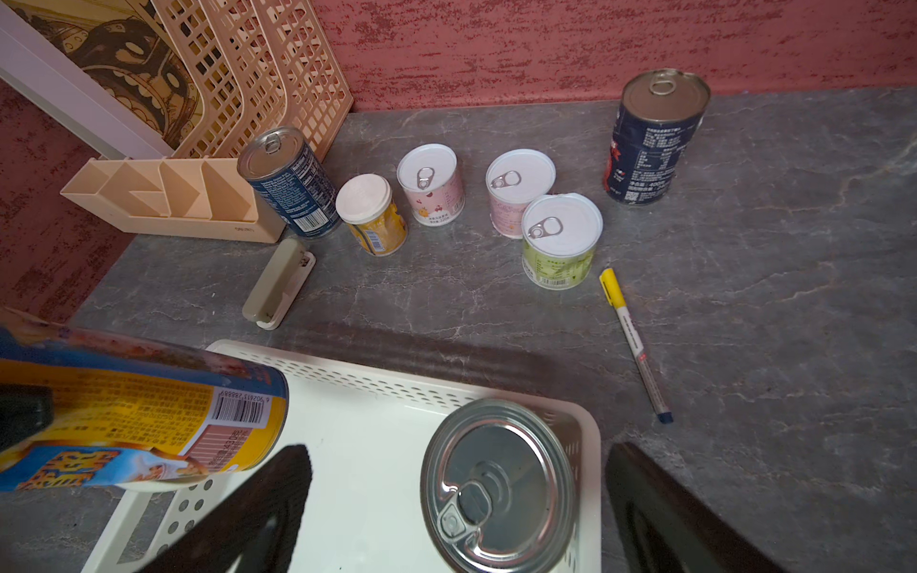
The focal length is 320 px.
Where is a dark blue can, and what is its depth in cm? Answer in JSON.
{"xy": [288, 183], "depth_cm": 37.8}
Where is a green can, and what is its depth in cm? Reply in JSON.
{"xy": [560, 238], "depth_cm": 30.9}
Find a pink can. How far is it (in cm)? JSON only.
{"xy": [518, 194], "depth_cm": 34.6}
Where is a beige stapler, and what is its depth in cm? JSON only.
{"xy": [277, 283], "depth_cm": 38.5}
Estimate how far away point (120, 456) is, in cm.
14.7
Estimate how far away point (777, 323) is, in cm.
29.0
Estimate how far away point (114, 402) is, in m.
0.14
